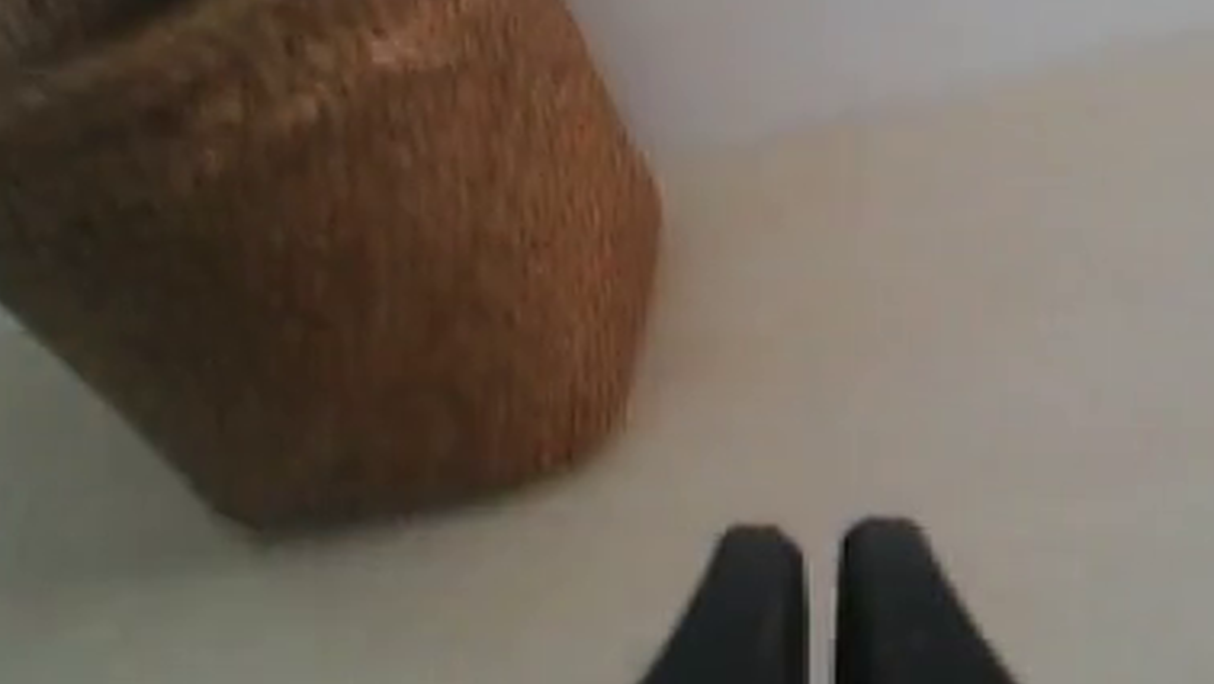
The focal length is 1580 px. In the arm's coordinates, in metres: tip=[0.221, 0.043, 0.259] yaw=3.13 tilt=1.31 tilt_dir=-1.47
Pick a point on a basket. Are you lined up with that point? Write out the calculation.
Basket: at (219, 72)
Where the gripper would land if lowered straight down: below the image
Offset right in the image: about -0.195 m
Offset up in the image: about 0.291 m
Image right, in the arm's axes = (cos(yaw), sin(yaw)) = (cos(3.13), sin(3.13)) = (-1.000, 0.012)
Image up, in the arm's axes = (-sin(yaw), cos(yaw)) = (-0.012, -1.000)
Move = offset right * image right + offset up * image up = -0.195 * (-1.000, 0.012) + 0.291 * (-0.012, -1.000) = (0.192, -0.293) m
New position = tip + move = (0.221, 0.043) + (0.192, -0.293) = (0.413, -0.250) m
Distance to move = sqrt(0.192^2 + (-0.293)^2) = 0.350 m
Lined up (within 0.02 m)? 0.350 >= 0.02, so no
